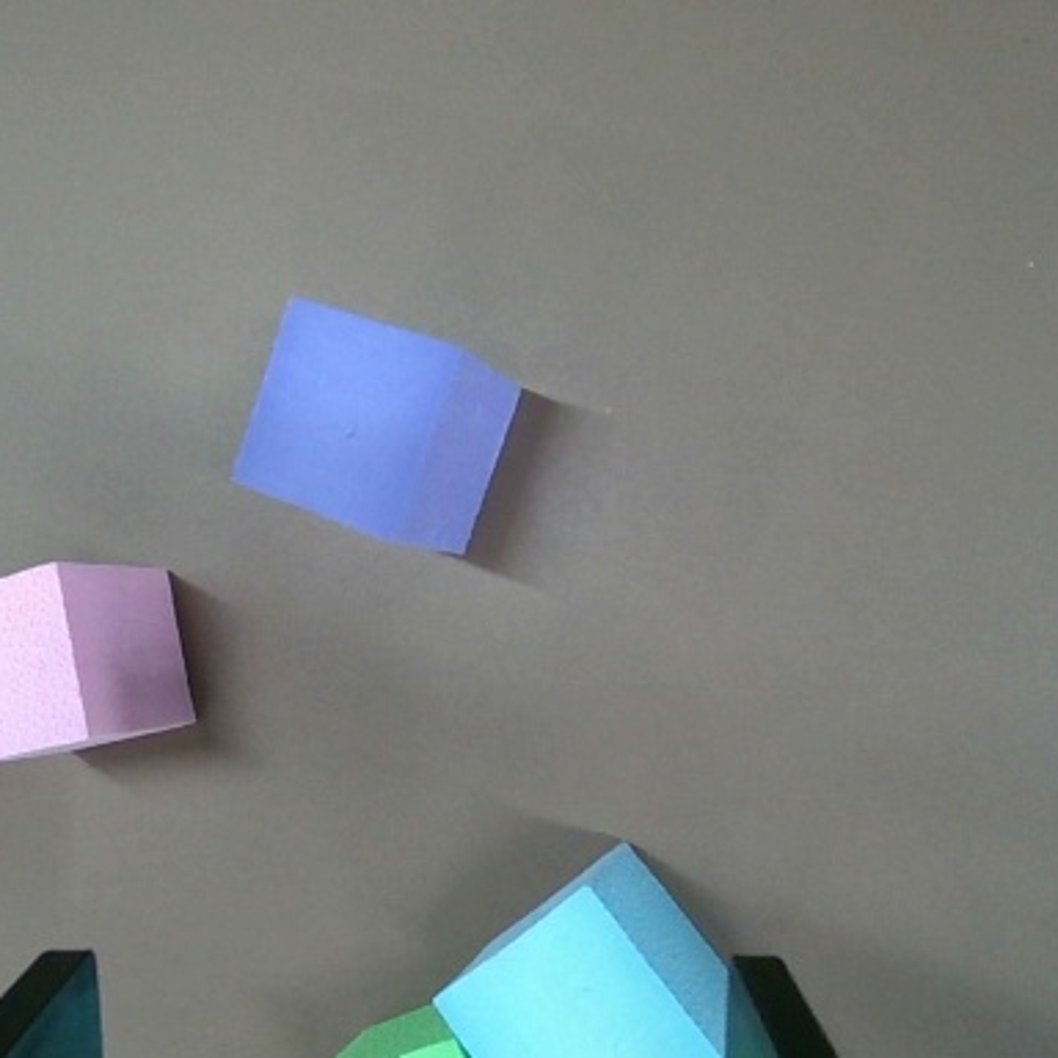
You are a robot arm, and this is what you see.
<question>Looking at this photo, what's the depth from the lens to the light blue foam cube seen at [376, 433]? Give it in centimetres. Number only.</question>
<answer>31.4</answer>
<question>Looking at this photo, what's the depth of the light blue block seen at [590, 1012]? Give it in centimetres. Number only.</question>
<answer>29.4</answer>
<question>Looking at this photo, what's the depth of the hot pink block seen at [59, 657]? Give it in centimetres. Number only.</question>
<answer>34.7</answer>
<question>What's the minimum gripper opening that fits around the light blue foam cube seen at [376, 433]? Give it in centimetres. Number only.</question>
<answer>8.0</answer>
